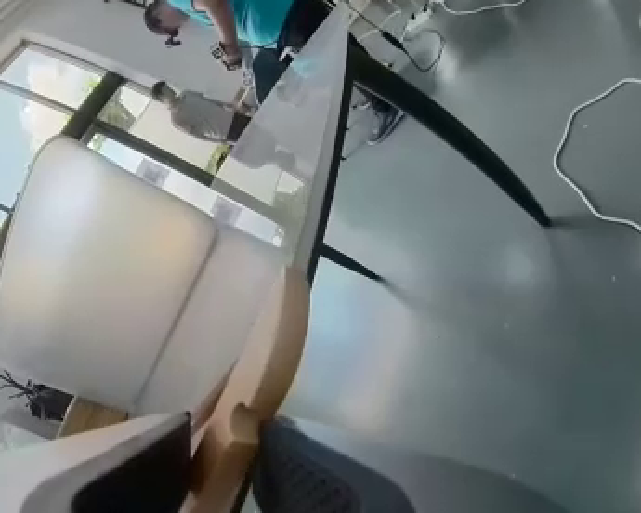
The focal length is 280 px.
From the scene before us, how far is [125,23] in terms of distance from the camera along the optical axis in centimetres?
300.0

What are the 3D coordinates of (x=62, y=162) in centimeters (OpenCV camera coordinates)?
(-26.2, -11.0, 20.7)

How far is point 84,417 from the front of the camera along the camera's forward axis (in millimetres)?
268

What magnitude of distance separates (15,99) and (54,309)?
16.060 ft

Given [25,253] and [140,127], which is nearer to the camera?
[25,253]

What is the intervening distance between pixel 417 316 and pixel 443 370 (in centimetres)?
21.3

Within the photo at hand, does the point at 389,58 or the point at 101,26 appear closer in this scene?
the point at 389,58

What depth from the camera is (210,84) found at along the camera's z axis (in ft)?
11.95

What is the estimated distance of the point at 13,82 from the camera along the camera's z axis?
2.15 m

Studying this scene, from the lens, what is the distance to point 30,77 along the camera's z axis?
232.9cm

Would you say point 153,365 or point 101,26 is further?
point 101,26

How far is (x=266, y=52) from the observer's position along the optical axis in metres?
1.50

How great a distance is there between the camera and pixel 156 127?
3.38 meters

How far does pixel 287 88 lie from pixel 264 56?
143.1cm

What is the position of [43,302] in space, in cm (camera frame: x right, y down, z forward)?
(-31.6, 5.1, 21.8)

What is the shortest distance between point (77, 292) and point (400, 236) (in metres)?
1.18

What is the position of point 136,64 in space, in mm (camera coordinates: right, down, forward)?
(-2390, -2894, 3031)

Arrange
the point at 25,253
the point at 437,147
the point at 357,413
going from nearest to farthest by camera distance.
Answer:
the point at 25,253 < the point at 357,413 < the point at 437,147

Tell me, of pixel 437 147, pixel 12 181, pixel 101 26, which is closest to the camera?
pixel 437 147

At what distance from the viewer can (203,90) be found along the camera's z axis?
355.6 cm

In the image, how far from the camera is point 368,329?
3.634ft

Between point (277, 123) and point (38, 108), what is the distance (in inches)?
183.60

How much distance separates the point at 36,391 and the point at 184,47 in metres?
5.01
